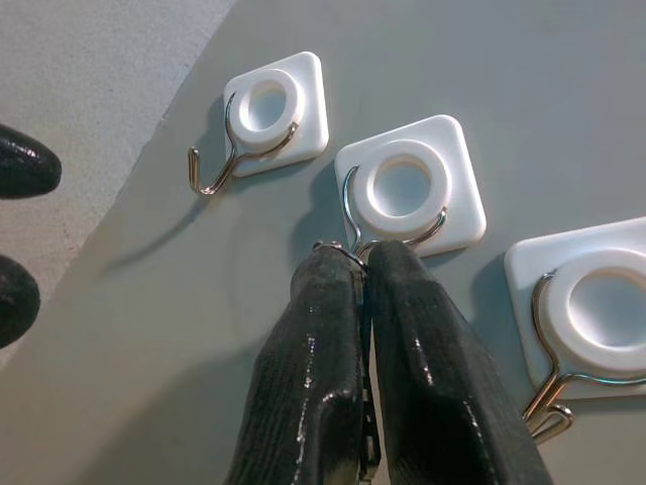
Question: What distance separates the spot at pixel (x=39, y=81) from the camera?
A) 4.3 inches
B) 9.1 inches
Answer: B) 9.1 inches

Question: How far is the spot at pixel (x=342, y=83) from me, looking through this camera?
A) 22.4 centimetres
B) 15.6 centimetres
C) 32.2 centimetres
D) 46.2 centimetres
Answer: B) 15.6 centimetres

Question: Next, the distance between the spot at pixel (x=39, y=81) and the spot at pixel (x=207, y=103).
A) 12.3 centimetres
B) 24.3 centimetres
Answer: A) 12.3 centimetres

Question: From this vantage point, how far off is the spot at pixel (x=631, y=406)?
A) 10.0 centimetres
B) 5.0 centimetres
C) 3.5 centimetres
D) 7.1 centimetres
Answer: A) 10.0 centimetres

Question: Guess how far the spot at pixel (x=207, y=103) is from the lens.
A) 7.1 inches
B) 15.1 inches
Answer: A) 7.1 inches

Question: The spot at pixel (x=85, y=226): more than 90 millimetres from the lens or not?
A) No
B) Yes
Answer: B) Yes

